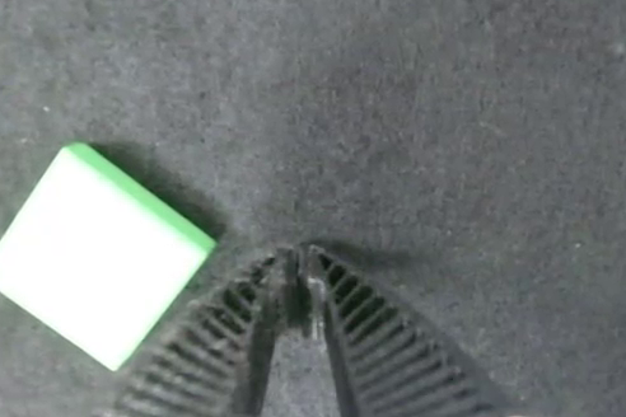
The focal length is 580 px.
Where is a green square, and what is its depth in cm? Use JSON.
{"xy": [96, 257], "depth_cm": 11.8}
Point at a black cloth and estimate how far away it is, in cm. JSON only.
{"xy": [486, 92], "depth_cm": 11.5}
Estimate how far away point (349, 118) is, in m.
0.117
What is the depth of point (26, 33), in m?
0.118
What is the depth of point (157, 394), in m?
0.086
